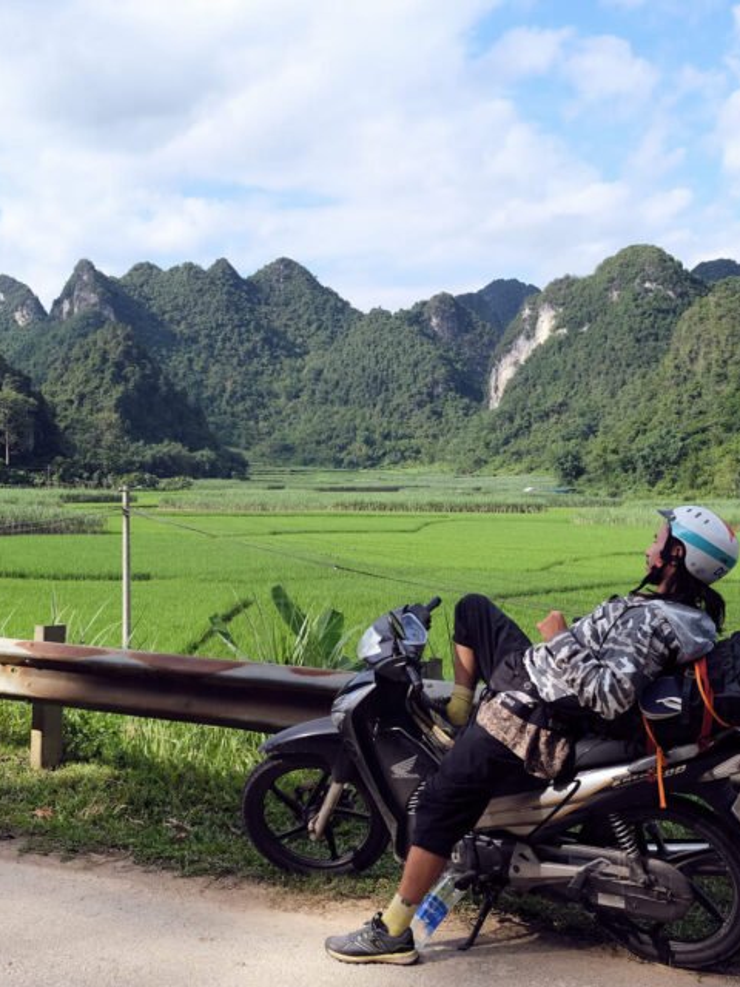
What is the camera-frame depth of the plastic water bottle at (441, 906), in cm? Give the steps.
Opposite edges: (462, 875), (414, 940)
Real size across the view ≈ 21.0 cm
Size in pixels = √((462 - 414)² + (940 - 875)²) = 81 px
Focal length ≈ 1020 px
Distance = focal length · real size / size in pixels = 1020 · 21.0 / 81 = 264.4 cm
